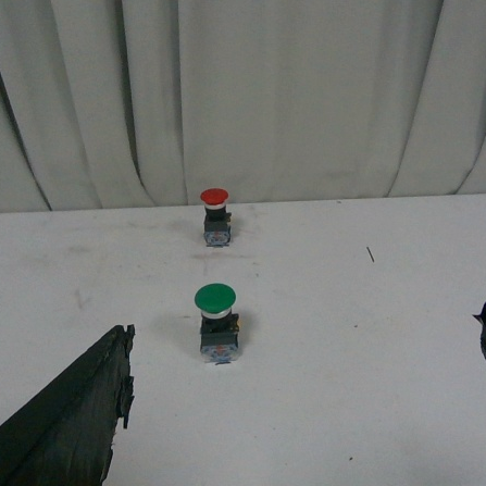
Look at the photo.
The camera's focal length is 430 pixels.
Q1. If the red-capped button at <213, 197> and the green button at <215, 298> were lined up directly in front of the lens without changing how far each is from it, which would stay fully visible, the green button at <215, 298> or the red-capped button at <213, 197>?
A1. the green button

Q2. Pulled directly away from the camera, would the green button at <215, 298> lead the way ahead of the red-capped button at <213, 197>?
A2. no

